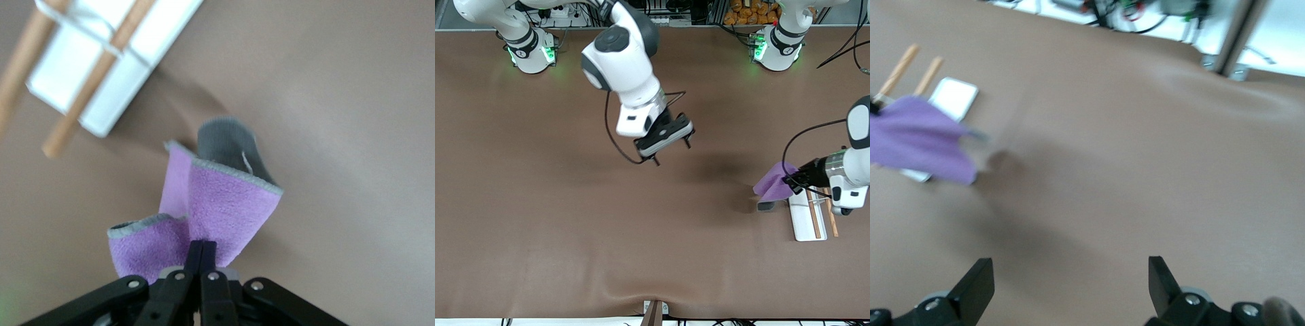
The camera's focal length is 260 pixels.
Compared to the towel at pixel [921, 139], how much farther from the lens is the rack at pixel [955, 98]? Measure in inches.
Approx. 9.1 in
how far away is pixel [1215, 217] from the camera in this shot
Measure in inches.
Approx. 17.0 in
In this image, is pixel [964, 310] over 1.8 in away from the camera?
Yes
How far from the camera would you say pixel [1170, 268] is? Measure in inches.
Approx. 16.7 in
